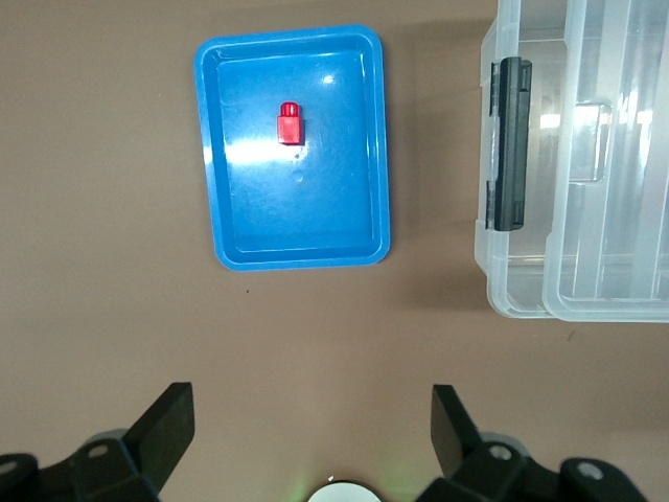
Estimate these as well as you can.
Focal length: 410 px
Tell which is farther away: the red block or the black latch.
Answer:
The red block
Quick one: is the blue tray under 10 centimetres wide? True or false?
Answer:
False
what is distance of the blue tray to the camera
Spell it out.
Answer:
Sixty-two centimetres
